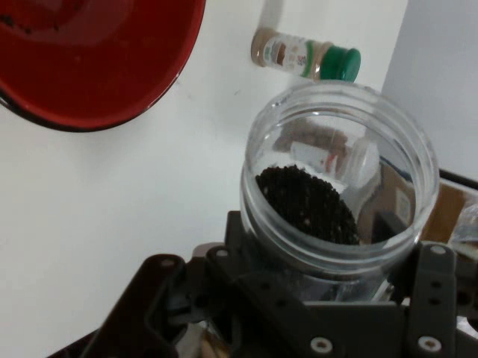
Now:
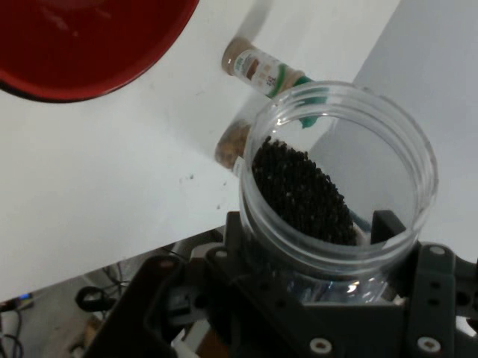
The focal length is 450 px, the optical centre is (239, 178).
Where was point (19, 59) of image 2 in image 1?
[57, 98]
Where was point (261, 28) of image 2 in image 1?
[283, 13]
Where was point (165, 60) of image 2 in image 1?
[195, 68]
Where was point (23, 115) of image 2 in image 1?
[80, 149]
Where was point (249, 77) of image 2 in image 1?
[280, 63]
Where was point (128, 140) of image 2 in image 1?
[180, 151]
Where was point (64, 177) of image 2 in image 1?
[131, 197]
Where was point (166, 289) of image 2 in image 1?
on the gripper
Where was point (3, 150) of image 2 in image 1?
[71, 183]
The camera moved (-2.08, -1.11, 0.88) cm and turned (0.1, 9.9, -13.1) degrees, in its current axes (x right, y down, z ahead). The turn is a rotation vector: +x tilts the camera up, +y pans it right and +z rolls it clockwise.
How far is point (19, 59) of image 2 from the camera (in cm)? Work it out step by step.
Match in image 1: (57, 98)
Lens distortion: small
Corrected for the turn = (57, 98) rotated by (-0.1, -9.9, 13.1) degrees = (-15, 40)
Shift in x = -15 - 19 = -34 px
Pixels from centre = -15 - 239 = -254 px
Depth = (focal length * move right - pixels from centre * move ahead) / shift = (450 * (-2.08) - (-254) * 0.88) / (-34) = (-936 - (-223.52)) / (-34) = -712.48 / (-34) = 21.0 cm
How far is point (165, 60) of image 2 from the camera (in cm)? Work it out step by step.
Match in image 1: (195, 68)
Lens distortion: small
Corrected for the turn = (195, 68) rotated by (-0.1, -9.9, 13.1) degrees = (142, 49)
Shift in x = 142 - 165 = -23 px
Pixels from centre = 142 - 239 = -97 px
Depth = (focal length * move right - pixels from centre * move ahead) / shift = (450 * (-2.08) - (-97) * 0.88) / (-23) = (-936 - (-85.36)) / (-23) = -850.64 / (-23) = 37.0 cm
